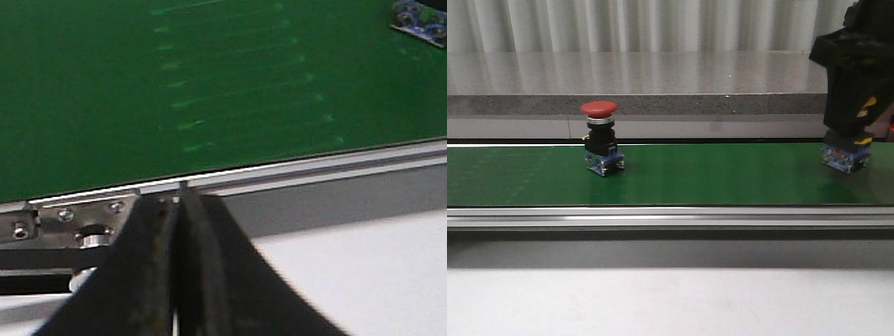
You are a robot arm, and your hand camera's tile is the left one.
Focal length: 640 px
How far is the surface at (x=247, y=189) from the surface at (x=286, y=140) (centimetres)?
3.2 cm
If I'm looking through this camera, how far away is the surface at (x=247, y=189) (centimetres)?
33.1 cm
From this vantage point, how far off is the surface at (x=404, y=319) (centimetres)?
35.8 cm
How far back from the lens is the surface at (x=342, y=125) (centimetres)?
33.7 cm
